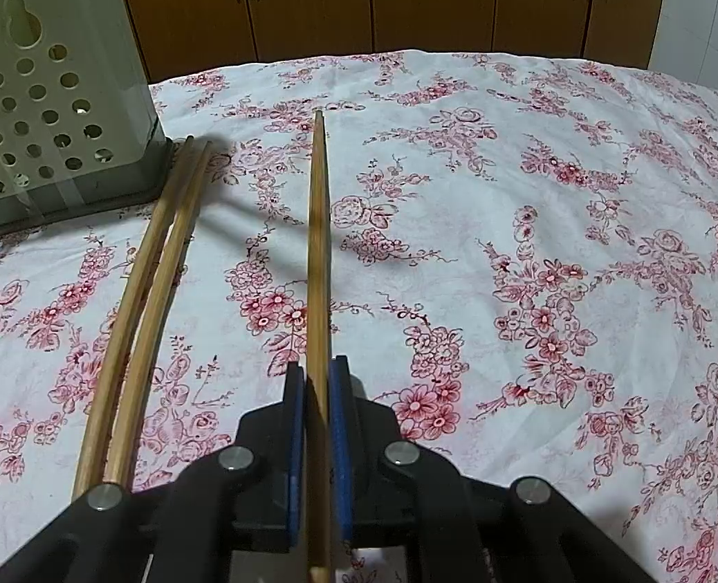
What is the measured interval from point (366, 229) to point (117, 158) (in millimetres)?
123

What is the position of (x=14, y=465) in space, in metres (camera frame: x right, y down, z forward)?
(-0.123, 0.067, 0.107)

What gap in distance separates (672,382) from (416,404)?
10.1 centimetres

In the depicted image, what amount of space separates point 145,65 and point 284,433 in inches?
58.07

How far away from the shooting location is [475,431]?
122 mm

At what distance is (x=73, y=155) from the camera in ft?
0.534

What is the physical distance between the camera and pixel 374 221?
0.590ft

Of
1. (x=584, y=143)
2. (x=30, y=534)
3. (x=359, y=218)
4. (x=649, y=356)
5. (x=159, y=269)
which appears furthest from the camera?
(x=584, y=143)

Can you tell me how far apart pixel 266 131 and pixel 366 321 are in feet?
0.457

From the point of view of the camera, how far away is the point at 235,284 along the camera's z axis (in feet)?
0.522

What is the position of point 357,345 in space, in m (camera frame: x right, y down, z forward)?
(0.000, 0.018, 0.142)

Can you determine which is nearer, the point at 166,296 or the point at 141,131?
the point at 166,296

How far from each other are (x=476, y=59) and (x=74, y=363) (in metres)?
0.337

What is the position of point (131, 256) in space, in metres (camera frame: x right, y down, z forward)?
(-0.100, -0.015, 0.169)

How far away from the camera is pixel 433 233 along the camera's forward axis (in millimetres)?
175

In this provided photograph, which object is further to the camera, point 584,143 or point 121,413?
point 584,143

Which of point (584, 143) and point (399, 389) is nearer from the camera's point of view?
point (399, 389)

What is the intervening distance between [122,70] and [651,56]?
1928 millimetres

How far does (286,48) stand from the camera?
1190mm

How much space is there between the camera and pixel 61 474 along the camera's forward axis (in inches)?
4.28

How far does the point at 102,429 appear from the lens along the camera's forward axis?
11.8 cm

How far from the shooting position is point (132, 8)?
964mm

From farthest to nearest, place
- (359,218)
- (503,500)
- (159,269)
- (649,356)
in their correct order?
(359,218) > (159,269) > (649,356) > (503,500)
